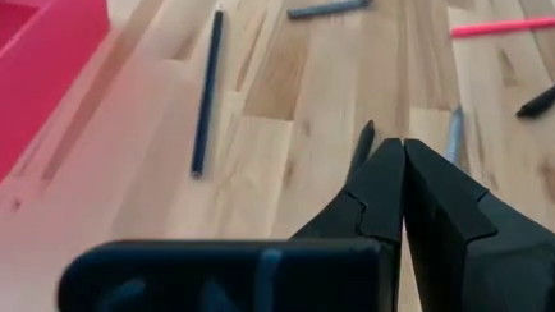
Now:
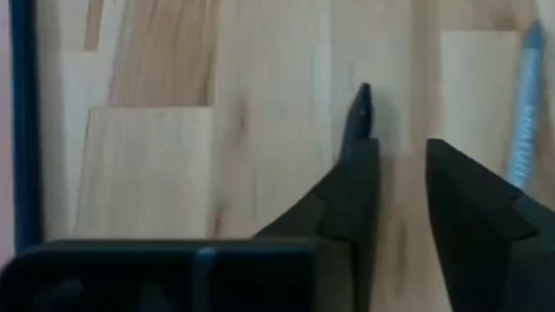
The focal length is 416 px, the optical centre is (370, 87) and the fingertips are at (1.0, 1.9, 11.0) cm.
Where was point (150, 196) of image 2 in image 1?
[256, 157]
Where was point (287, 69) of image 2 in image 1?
[332, 111]
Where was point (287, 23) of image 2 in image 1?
[334, 91]
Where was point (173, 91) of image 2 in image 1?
[274, 112]
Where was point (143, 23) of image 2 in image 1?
[264, 81]
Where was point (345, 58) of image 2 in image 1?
[361, 111]
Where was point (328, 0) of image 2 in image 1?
[355, 85]
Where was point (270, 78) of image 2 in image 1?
[323, 113]
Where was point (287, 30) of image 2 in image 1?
[333, 94]
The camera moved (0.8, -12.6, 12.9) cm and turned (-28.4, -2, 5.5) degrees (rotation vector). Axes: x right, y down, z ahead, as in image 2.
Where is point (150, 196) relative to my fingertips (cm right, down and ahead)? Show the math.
In image 1: (256, 157)
Lens distortion: small
Corrected for the turn = (256, 157) rotated by (28.4, 2, -5.5) degrees = (265, -44)
Disparity in y = -44 − 196 = -240 px
Pixels from centre = -44 − 87 = -131 px
Depth = (focal length × move down − pixels from centre × move ahead) ÷ disparity = (416 × (-12.6) − (-131) × 12.9) ÷ (-240) = (-5241.6 − (-1689.9)) ÷ (-240) = -3551.7 ÷ (-240) = 14.8 cm
Right of the camera = (x − centre x) × depth ÷ focal length = (150 − 370) × 14.8 ÷ 416 = -7.8 cm
Down from the camera = (y − centre y) × depth ÷ focal length = (196 − 87) × 14.8 ÷ 416 = 3.9 cm
From the fingertips = (right, down, depth) − fingertips = (-7.8, 3.9, 14.8) − (1.0, 1.9, 11.0) = (-8.8, 2.0, 3.8) cm
If I closed now, would that point be between the fingertips? no
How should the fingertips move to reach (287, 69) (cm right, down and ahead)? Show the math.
In image 1: (332, 111)
Lens distortion: small
Corrected for the turn = (332, 111) rotated by (28.4, 2, -5.5) degrees = (336, -104)
Disparity in y = -104 − 69 = -173 px
Pixels from centre = -104 − 87 = -191 px
Depth = (focal length × move down − pixels from centre × move ahead) ÷ disparity = (416 × (-12.6) − (-191) × 12.9) ÷ (-173) = (-5241.6 − (-2463.9)) ÷ (-173) = -2777.7 ÷ (-173) = 16.1 cm
Right of the camera = (x − centre x) × depth ÷ focal length = (287 − 370) × 16.1 ÷ 416 = -3.2 cm
Down from the camera = (y − centre y) × depth ÷ focal length = (69 − 87) × 16.1 ÷ 416 = -0.7 cm
From the fingertips = (right, down, depth) − fingertips = (-3.2, -0.7, 16.1) − (1.0, 1.9, 11.0) = (-4.2, -2.6, 5.1) cm
If I closed now, would that point be between the fingertips? no
